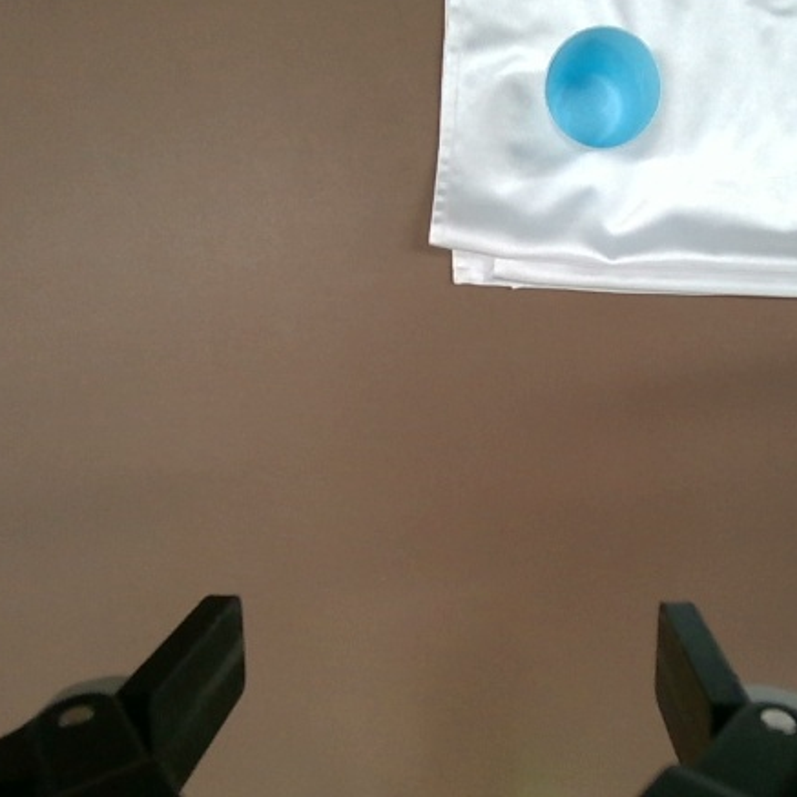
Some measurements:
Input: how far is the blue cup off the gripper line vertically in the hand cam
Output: 9.2 inches up in the wrist view.
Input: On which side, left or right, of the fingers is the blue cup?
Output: That's right.
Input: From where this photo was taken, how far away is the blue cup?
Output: Maybe 19.1 inches.
